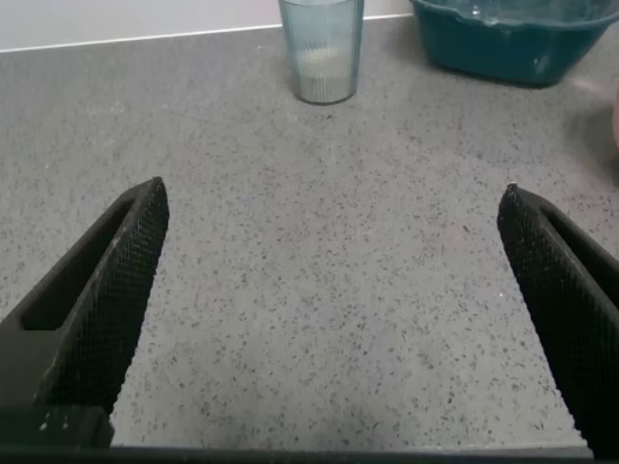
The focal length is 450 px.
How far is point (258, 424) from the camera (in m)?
0.252
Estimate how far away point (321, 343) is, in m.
0.284
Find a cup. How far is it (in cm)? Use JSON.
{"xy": [323, 36], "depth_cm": 41.5}
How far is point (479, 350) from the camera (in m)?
0.272
